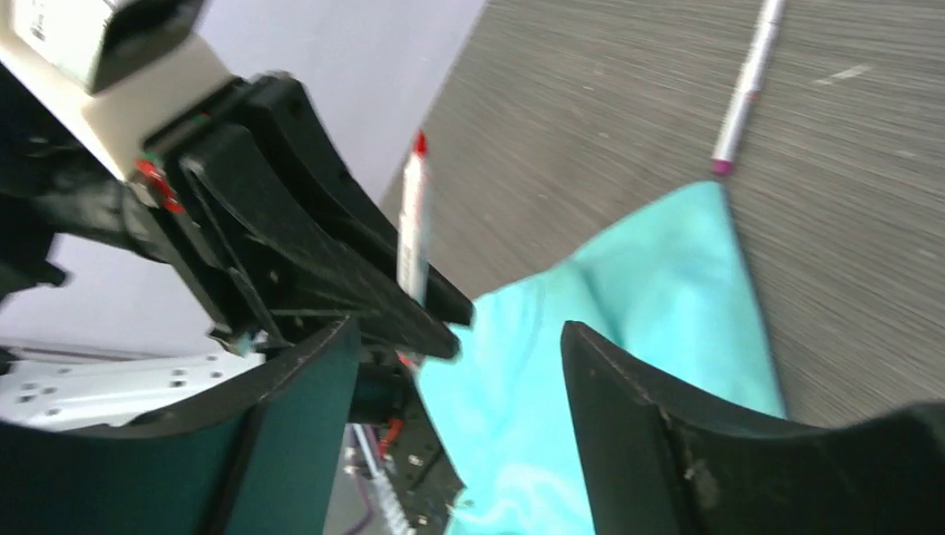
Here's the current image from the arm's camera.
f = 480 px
Relative to where the hand is now, is the teal cloth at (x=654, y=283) left or right? Answer: right
how far ahead along the gripper direction is the slim white pen at (x=749, y=84)
Report lengths in centimetres. Answer: 20.5
Is the slim white pen at (x=749, y=84) leftward or rightward of the gripper? Answer: right
how far in front of the tool tip is the teal cloth, along the approach
Report lengths in centimetres. Answer: 11.1
